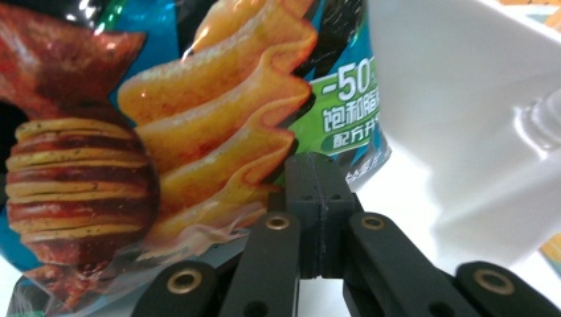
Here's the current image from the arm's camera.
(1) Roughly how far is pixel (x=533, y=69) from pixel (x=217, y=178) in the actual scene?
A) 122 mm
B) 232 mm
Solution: A)
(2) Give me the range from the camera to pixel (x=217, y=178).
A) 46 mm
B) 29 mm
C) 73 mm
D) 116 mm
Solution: D)
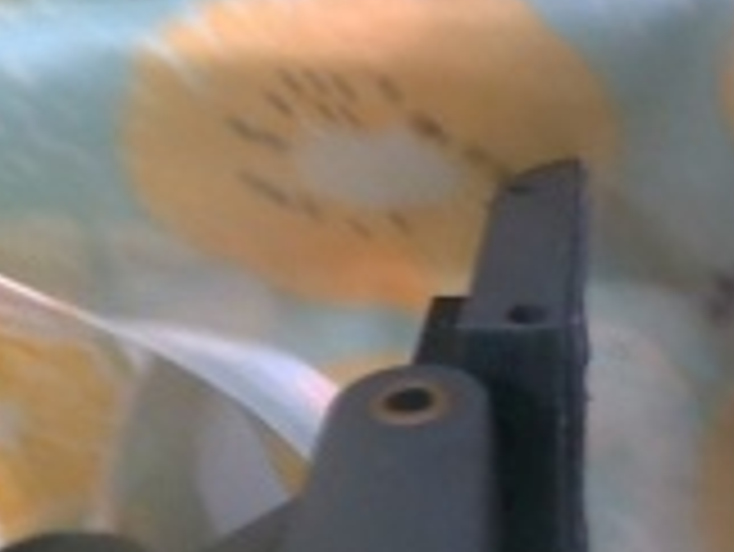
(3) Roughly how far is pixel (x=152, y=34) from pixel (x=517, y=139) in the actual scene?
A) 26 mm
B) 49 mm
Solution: B)
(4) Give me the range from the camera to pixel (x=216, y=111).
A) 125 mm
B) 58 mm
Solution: A)
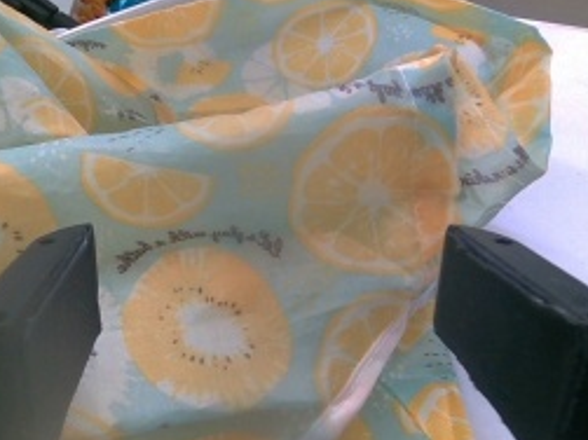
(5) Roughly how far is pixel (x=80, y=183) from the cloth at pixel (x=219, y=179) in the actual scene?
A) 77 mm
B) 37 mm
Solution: B)
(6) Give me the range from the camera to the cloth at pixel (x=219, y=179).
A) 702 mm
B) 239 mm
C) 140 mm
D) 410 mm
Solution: C)
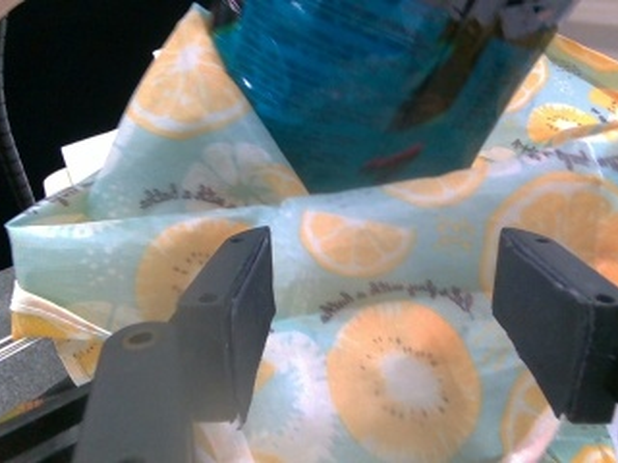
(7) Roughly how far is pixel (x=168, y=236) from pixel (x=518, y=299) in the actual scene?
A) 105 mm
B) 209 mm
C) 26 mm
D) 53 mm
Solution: A)
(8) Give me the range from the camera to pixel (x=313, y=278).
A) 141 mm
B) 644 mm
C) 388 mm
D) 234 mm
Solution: A)
